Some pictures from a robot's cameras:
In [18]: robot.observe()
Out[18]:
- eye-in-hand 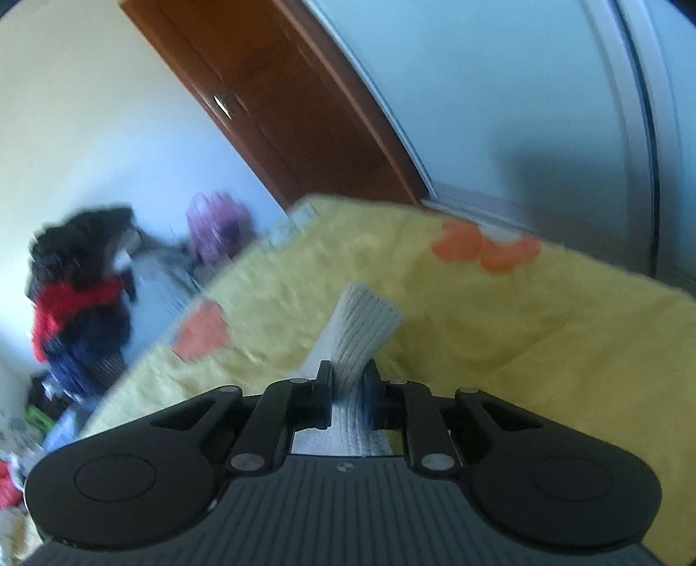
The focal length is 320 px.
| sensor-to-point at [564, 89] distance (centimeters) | 35.5 |
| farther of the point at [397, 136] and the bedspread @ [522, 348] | point at [397, 136] |
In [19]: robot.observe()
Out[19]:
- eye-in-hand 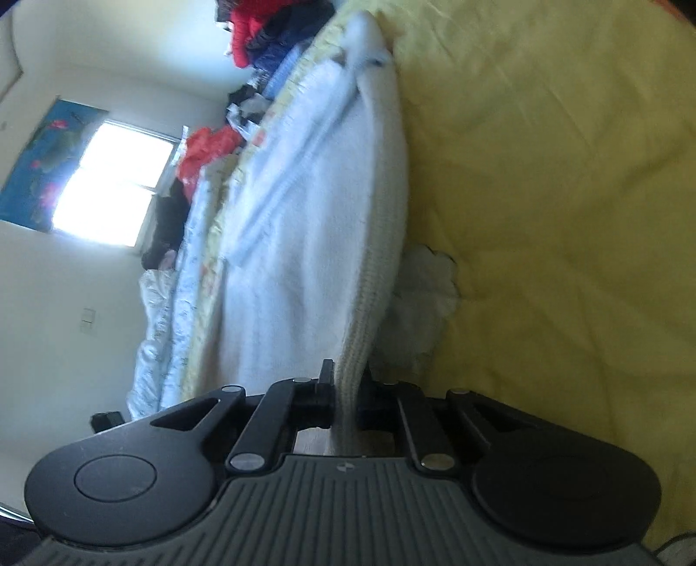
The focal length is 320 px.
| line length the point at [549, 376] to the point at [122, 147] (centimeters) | 300.5 |
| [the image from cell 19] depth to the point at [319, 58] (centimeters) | 47.6 |
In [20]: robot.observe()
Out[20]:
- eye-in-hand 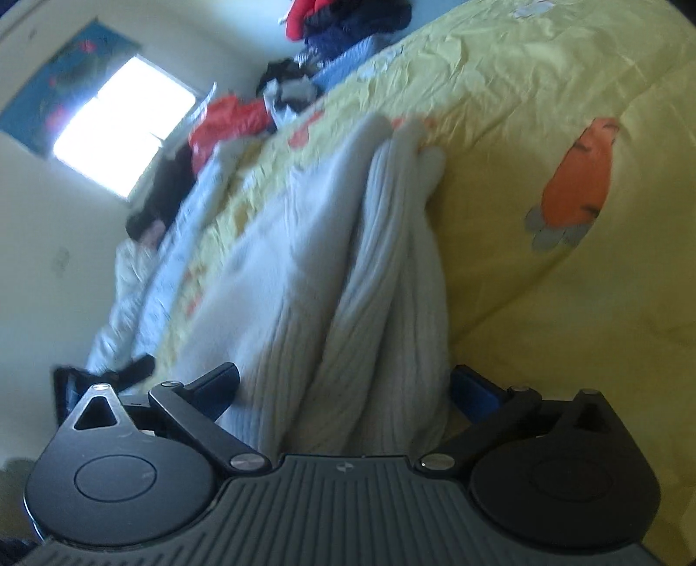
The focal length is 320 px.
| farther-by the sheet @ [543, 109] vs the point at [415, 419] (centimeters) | 6.0 |
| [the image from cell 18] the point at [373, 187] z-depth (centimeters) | 180.6 |
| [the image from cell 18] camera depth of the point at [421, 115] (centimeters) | 75.1 |
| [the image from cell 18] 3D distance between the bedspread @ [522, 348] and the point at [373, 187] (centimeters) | 179.6 |
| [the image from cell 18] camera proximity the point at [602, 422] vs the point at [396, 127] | point at [602, 422] |
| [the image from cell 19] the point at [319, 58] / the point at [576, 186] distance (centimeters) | 55.2 |
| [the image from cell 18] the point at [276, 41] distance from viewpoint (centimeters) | 151.5 |
